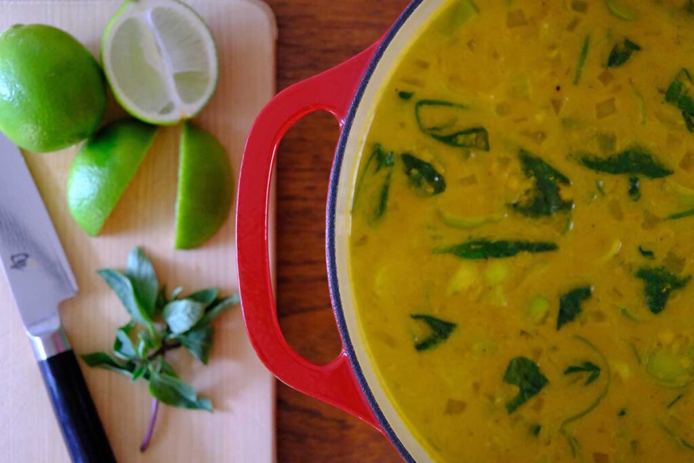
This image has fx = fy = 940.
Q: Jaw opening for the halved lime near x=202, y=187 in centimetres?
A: ~2.4 cm
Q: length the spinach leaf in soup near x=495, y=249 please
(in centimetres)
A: ~4.6 cm
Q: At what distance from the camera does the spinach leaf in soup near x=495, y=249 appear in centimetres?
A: ~35.1 cm
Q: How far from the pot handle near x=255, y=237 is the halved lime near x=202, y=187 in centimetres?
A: ~5.7 cm
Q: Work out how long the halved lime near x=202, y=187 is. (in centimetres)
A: ~5.0 cm
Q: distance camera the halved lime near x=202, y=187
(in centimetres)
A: ~40.3 cm
